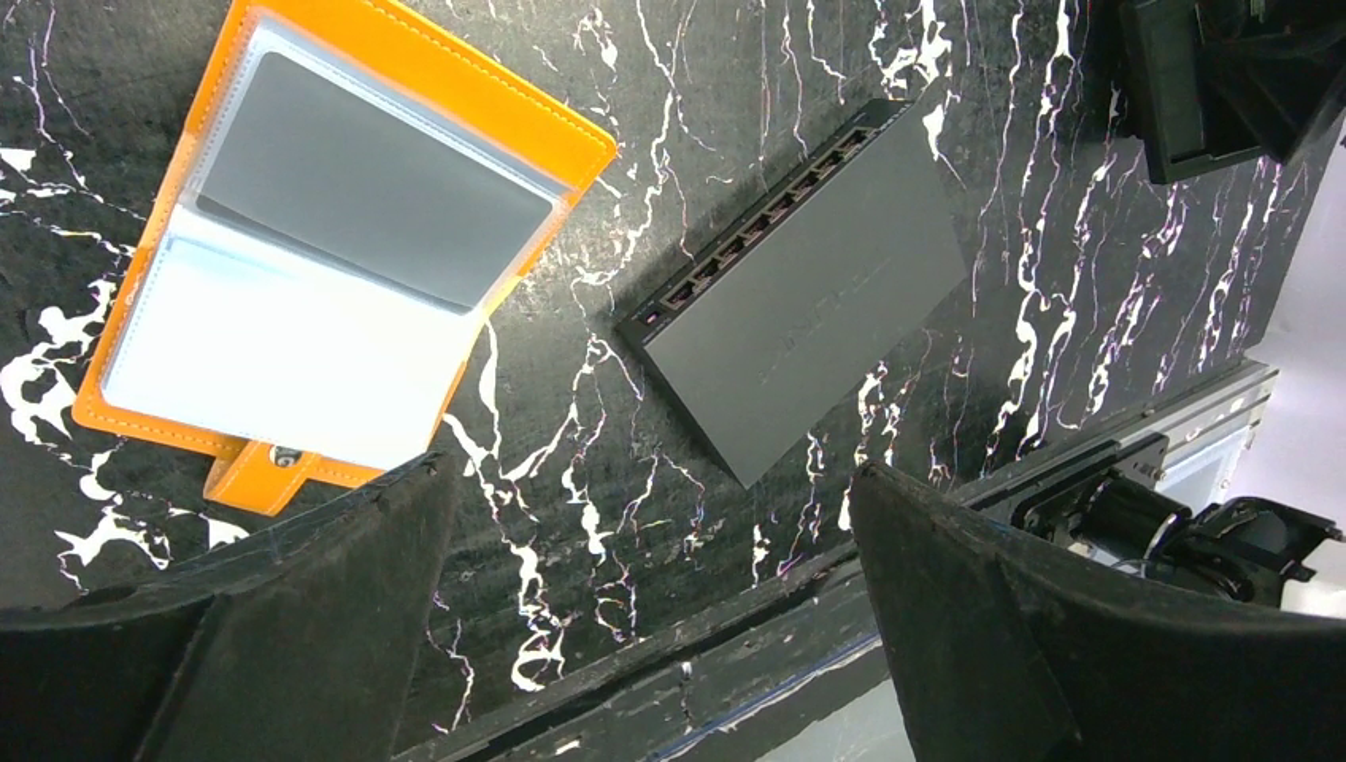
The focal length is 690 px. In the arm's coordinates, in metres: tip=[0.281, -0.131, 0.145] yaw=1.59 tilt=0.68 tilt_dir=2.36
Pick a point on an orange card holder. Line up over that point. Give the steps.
Orange card holder: pixel (380, 43)
Spot straight below the gripper: (483, 318)
Gap right in the picture ~ -0.027 m
Gap up in the picture ~ 0.086 m
Picture right, in the arm's axes = (cos(yaw), sin(yaw)) = (cos(1.59), sin(1.59)) = (-0.019, 1.000)
Picture up, in the arm's axes = (-sin(yaw), cos(yaw)) = (-1.000, -0.019)
Move = gap right * picture right + gap up * picture up = -0.027 * (-0.019, 1.000) + 0.086 * (-1.000, -0.019) = (-0.085, -0.029) m
Target = tip + move = (0.281, -0.131) + (-0.085, -0.029) = (0.196, -0.160) m
Length of the move = sqrt((-0.085)**2 + (-0.029)**2) = 0.090 m
Lined up already (within 0.02 m)? 0.090 >= 0.02, so no
